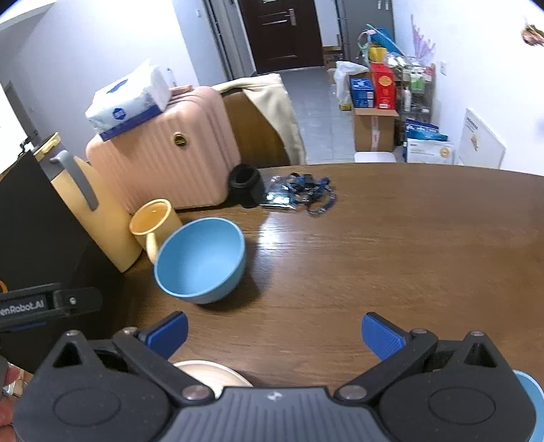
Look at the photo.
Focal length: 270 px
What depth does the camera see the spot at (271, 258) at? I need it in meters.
0.459 m
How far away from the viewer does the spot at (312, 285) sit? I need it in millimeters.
403 mm
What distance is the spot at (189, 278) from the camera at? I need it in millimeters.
444 mm
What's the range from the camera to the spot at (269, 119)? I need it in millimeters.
687 mm
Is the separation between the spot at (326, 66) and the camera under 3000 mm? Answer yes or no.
no
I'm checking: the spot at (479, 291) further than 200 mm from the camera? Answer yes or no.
yes
